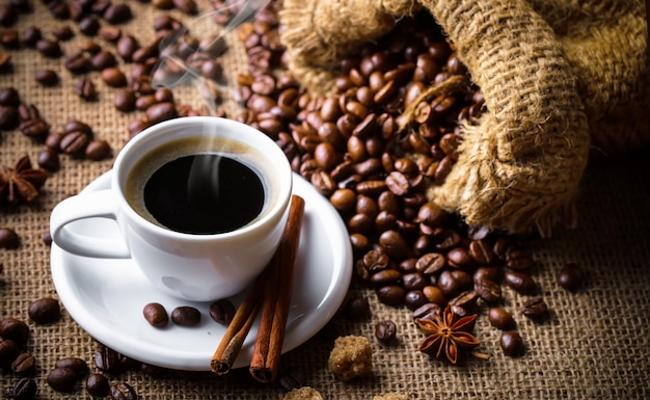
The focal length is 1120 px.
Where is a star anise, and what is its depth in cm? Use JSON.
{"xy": [448, 335], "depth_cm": 48.1}
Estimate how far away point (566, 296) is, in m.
0.51
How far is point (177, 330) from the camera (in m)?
0.46
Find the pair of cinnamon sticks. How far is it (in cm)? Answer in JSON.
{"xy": [266, 302], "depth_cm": 45.9}
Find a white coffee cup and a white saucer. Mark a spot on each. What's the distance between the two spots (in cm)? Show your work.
White coffee cup: at (185, 249), depth ≈ 42.1 cm
White saucer: at (194, 346), depth ≈ 44.9 cm
Gap in the image plane ≈ 4.0 cm
Depth gap = 44.9 - 42.1 = 2.8 cm
Total distance = sqrt(gap in the image plane^2 + depth gap^2) = sqrt(4.0^2 + 2.8^2) = 4.9 cm
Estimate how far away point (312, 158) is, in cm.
53.9
